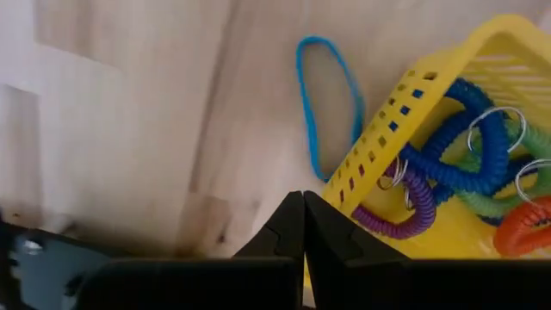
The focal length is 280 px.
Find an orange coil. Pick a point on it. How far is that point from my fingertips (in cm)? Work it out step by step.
Where the fingertips would meet: at (303, 206), depth: about 11.0 cm
Orange coil: at (517, 239), depth: about 14.6 cm
Forward = object depth - fingertip depth = 14.6 - 11.0 = 3.6 cm
Right of the fingertips: about 11.7 cm
Down from the fingertips: about 2.4 cm
Straight-line distance = sqrt(forward^2 + right^2 + down^2) = sqrt(3.6^2 + 11.7^2 + 2.4^2) = 12.5 cm
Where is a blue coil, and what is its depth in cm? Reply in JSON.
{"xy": [479, 182], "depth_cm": 13.0}
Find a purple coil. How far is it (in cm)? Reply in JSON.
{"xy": [402, 231], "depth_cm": 15.2}
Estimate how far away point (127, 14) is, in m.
0.134
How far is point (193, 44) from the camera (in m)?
0.138
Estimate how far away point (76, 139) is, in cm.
16.3
